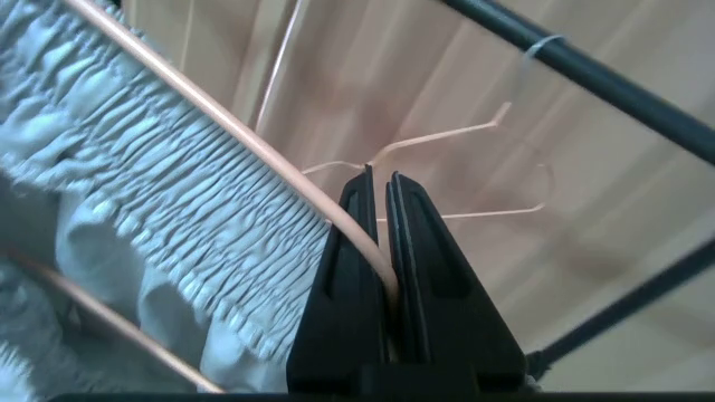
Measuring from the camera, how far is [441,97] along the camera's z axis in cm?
53.1

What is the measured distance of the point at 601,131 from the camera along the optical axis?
47.6 cm

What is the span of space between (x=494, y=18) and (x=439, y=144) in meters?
0.300

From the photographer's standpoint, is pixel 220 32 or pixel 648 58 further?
pixel 220 32

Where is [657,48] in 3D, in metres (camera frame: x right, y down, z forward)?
(0.335, -0.173, 0.405)

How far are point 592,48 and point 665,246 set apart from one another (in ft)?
1.080

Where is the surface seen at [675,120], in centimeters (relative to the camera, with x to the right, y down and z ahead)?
(22.7, -6.0, 25.9)

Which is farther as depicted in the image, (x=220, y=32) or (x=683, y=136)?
(x=220, y=32)

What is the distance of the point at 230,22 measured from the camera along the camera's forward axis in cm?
58.7

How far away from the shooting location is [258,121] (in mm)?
681

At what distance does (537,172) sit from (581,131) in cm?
8.1

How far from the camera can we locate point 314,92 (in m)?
0.603

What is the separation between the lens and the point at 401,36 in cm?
50.1

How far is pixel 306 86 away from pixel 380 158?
17.1 centimetres

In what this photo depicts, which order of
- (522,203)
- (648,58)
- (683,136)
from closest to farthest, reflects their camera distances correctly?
(683,136), (648,58), (522,203)

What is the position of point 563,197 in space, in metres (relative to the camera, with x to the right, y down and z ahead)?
(0.308, -0.009, 0.545)

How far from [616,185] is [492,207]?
171 mm

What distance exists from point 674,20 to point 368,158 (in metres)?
0.425

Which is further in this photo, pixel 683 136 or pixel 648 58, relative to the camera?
pixel 648 58

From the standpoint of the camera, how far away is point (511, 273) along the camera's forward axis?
2.179ft

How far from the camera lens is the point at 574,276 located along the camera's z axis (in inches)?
24.47

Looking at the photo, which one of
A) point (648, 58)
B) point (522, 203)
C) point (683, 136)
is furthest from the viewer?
point (522, 203)

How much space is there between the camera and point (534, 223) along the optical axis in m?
0.590
